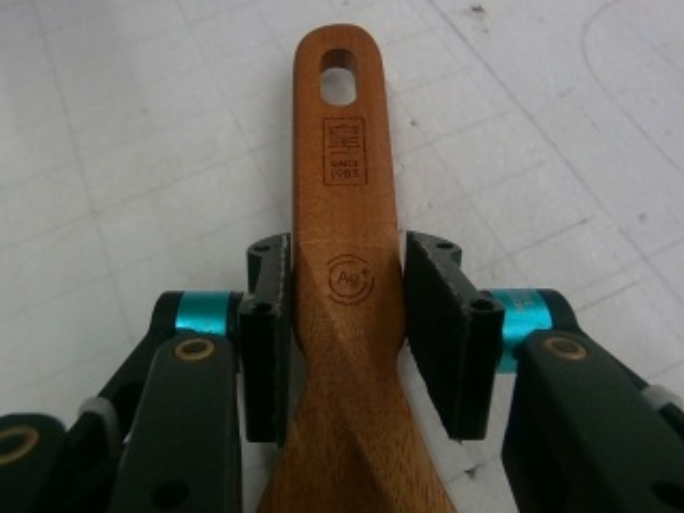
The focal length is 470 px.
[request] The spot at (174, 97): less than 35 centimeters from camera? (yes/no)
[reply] yes
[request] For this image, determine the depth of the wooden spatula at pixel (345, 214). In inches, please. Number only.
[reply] 3.9
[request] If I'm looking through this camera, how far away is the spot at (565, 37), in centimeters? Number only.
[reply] 15.3
